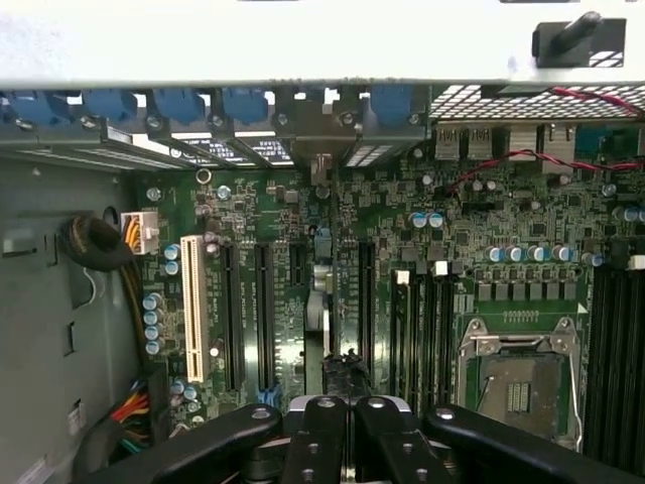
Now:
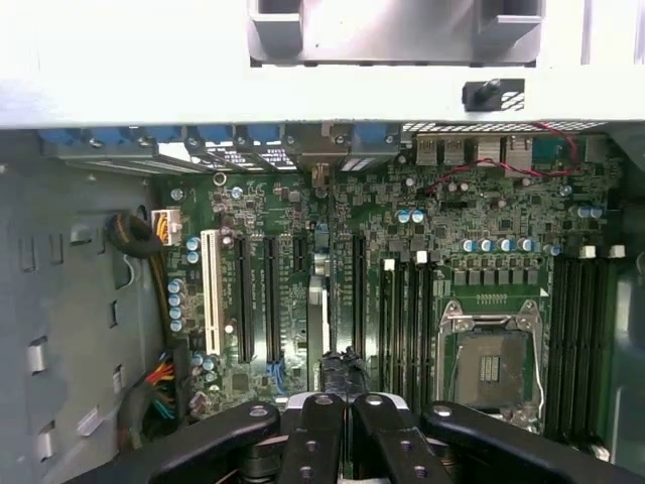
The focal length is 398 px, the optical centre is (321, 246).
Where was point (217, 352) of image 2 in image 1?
[200, 379]
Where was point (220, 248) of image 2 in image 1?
[203, 257]
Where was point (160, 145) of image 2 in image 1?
[112, 128]
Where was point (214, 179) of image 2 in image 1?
[197, 177]
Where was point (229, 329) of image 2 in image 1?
[214, 351]
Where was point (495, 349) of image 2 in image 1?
[525, 374]
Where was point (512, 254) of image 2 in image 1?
[545, 264]
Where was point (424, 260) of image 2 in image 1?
[445, 272]
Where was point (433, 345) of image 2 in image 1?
[453, 370]
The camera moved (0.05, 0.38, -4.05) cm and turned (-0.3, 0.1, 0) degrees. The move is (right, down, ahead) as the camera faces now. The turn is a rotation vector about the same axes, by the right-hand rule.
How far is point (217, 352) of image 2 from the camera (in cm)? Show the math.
In image 1: (200, 379)
Lens distortion: small
Without the rotation = (200, 379) rotated by (0.3, -0.1, 0) degrees = (199, 377)
Parallax in y = 377 - 352 = 25 px
Pixels from centre = 377 - 246 = 131 px
Depth = (focal length × move down - pixels from centre × move ahead) / parallax = (398 × 0.38 - 131 × (-4.05)) / 25 = (151.24 - (-530.55)) / 25 = 681.79 / 25 = 27.3 cm
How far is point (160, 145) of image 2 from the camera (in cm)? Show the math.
In image 1: (112, 128)
Lens distortion: small
Without the rotation = (112, 128) rotated by (0.3, -0.1, 0) degrees = (111, 126)
Parallax in x = 111 - 160 = -49 px
Pixels from centre = 111 - 321 = -210 px
Depth = (focal length × move right - pixels from centre × move ahead) / parallax = (398 × 0.05 - (-210) × (-4.05)) / (-49) = (19.9 - 850.5) / (-49) = -830.6 / (-49) = 17.0 cm
